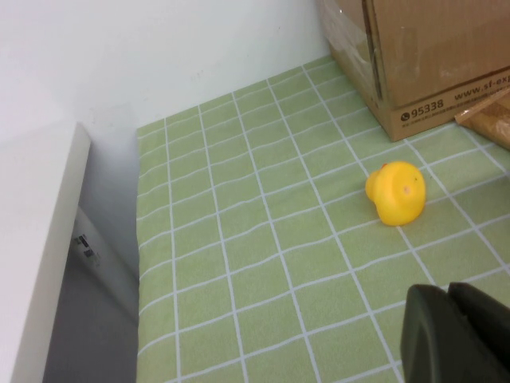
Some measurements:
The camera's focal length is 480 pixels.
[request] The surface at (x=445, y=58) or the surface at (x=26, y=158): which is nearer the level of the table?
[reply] the surface at (x=26, y=158)
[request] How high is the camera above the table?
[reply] 11.3 inches
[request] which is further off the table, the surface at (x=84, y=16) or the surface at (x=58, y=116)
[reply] the surface at (x=84, y=16)
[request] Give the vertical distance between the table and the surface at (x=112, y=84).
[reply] 2.6 inches
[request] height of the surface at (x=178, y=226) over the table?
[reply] 0.0 inches
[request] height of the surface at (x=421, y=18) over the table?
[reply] 4.4 inches
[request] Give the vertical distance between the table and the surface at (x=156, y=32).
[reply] 4.1 inches
